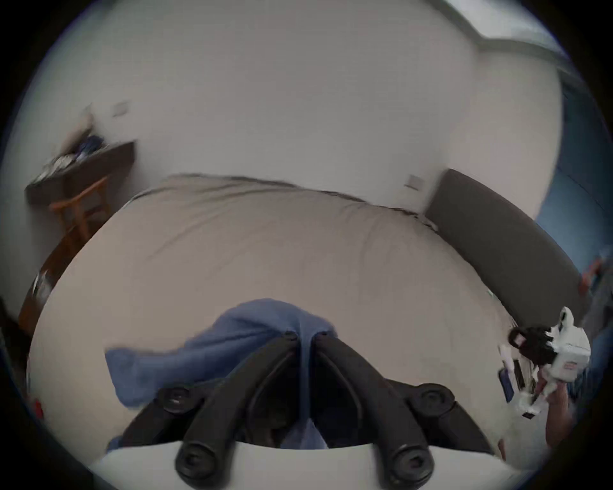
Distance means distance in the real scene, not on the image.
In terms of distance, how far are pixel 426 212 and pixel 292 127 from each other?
4.115ft

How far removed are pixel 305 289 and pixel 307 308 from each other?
5.8cm

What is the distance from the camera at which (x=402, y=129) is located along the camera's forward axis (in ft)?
3.058

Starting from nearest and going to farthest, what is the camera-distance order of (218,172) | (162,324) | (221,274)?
1. (162,324)
2. (221,274)
3. (218,172)

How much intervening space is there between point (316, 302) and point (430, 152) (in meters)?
1.369

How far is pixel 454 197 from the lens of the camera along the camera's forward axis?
1034mm

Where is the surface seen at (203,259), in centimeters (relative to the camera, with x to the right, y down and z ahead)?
(-29.2, 3.8, 46.1)

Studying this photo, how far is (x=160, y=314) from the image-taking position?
11.73 inches

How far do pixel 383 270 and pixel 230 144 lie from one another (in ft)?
3.374

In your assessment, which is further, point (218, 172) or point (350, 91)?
point (218, 172)

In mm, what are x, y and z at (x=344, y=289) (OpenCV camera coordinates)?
(109, 127, 505)

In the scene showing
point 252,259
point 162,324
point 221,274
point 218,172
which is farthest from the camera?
point 218,172

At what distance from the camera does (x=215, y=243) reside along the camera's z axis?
0.525 meters

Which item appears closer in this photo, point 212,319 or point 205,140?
point 212,319

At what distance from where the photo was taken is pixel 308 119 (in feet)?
2.853

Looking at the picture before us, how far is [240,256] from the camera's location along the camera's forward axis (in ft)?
1.672

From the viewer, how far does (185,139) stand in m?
0.809

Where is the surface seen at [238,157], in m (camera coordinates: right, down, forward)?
(-0.406, -0.526, 0.948)

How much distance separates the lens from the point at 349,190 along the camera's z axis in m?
1.187

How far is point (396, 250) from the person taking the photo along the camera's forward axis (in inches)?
29.98

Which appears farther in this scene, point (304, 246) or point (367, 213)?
point (367, 213)

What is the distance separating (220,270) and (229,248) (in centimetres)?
9.5

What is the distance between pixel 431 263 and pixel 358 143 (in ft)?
2.656
